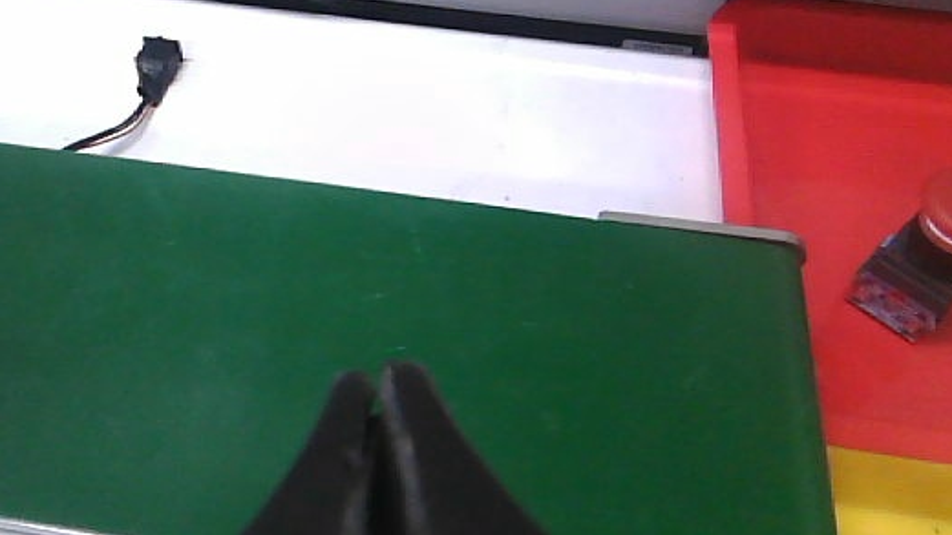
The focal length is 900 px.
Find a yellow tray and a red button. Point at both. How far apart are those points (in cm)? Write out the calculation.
Yellow tray: at (898, 506), depth ≈ 35.2 cm
Red button: at (943, 188), depth ≈ 35.8 cm
Difference in the image plane ≈ 12.5 cm
Depth difference = 35.8 - 35.2 = 0.6 cm
Straight-line distance = sqrt(difference in the image plane^2 + depth difference^2) = sqrt(12.5^2 + 0.6^2) = 12.5 cm
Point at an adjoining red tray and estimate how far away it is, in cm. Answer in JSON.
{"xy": [837, 95], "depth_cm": 48.8}
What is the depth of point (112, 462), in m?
0.301
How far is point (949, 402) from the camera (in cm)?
38.2
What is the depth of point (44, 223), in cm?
35.7
